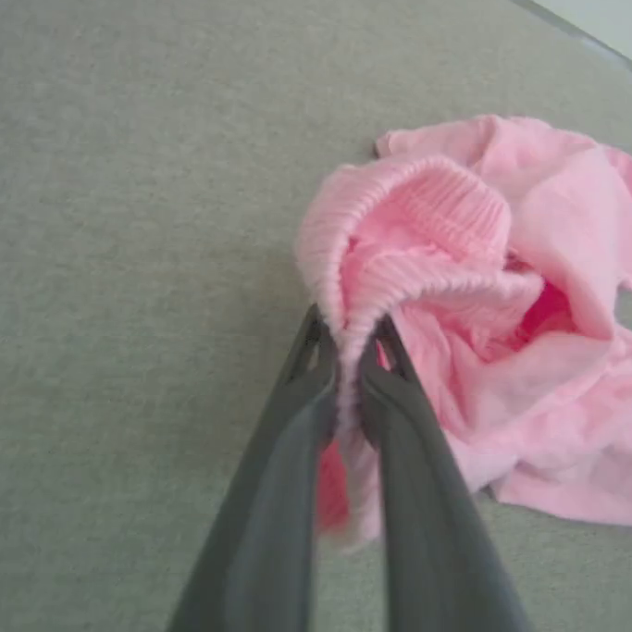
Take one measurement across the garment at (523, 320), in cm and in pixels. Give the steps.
True size ≈ 20.1 cm
Endpoints: (501, 117), (544, 511)
Size in the image = √((544 - 501)² + (511 - 117)²) = 396 px
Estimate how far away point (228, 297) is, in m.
0.174
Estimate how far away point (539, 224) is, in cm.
20.1
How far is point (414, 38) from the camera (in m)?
0.291
